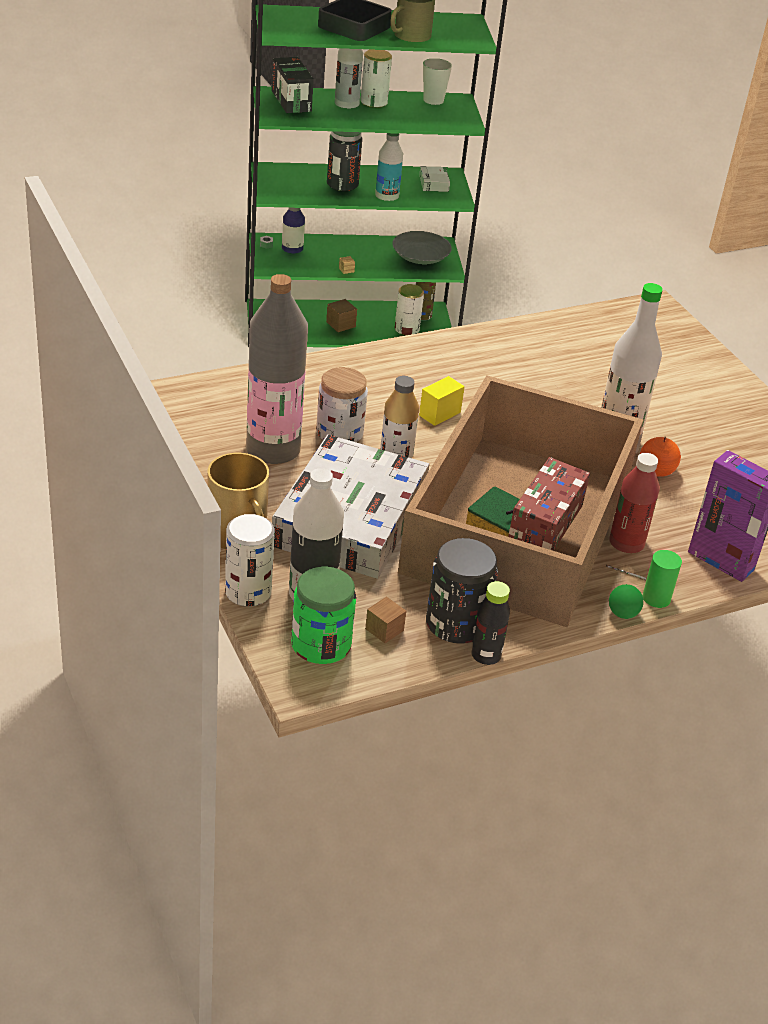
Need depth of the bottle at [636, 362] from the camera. 7.5 ft
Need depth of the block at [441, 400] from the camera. 7.9 ft
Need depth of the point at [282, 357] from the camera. 7.2 ft
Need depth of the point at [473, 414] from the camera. 7.5 ft
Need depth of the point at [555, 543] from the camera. 7.0 ft
